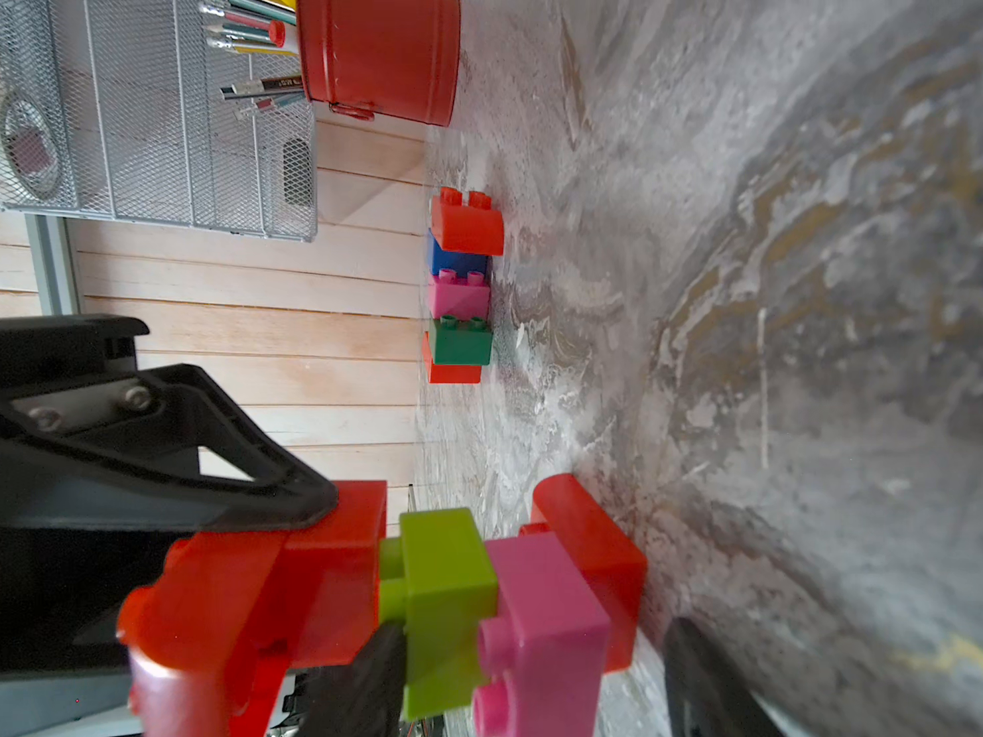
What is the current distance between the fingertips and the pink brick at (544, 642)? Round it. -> About 1 centimetre
